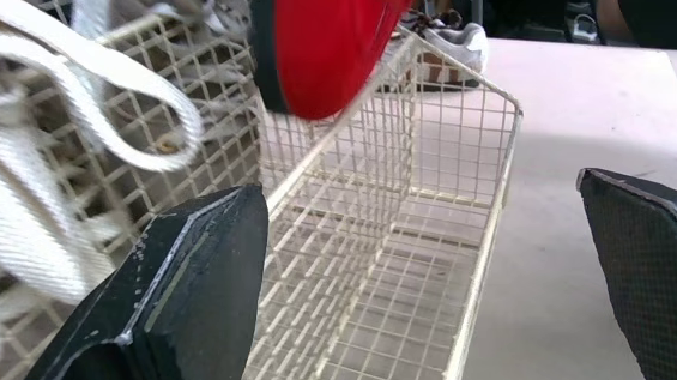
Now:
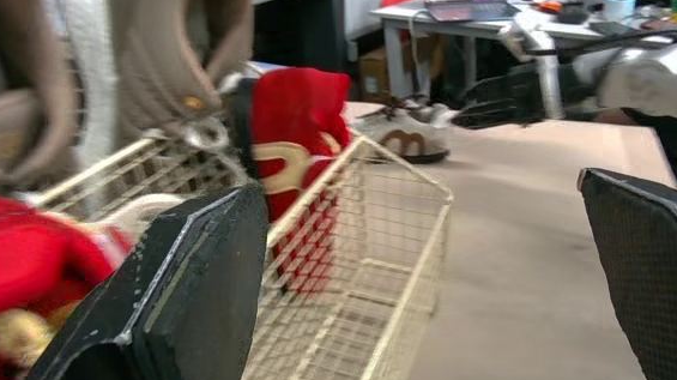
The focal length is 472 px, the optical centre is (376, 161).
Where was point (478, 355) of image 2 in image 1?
[550, 291]
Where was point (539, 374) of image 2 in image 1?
hidden
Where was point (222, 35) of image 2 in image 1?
out of view
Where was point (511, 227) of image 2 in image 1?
[564, 153]
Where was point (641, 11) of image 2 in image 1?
out of view
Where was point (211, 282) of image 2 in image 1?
on the gripper
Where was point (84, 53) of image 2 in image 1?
out of view
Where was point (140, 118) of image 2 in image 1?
out of view
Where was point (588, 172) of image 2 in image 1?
on the gripper
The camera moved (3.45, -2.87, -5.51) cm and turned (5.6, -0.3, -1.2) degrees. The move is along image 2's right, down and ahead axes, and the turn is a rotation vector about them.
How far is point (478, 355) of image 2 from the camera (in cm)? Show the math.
Match in image 1: (550, 291)
Lens distortion: small
Without the rotation = (550, 291) rotated by (-5.6, 0.3, 1.2) degrees = (555, 346)
Disparity in x = 555 − 478 = 77 px
Pixels from centre = 555 − 376 = 179 px
Depth = (focal length × move right − pixels from centre × move ahead) ÷ disparity = (472 × 3.45 − 179 × (-5.51)) ÷ 77 = (1628.4 − (-986.29)) ÷ 77 = 2614.69 ÷ 77 = 34.0 cm
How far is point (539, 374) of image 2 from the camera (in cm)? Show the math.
Match in image 1: hidden, so can't triangulate
Depth by eye ≈ 31.6 cm
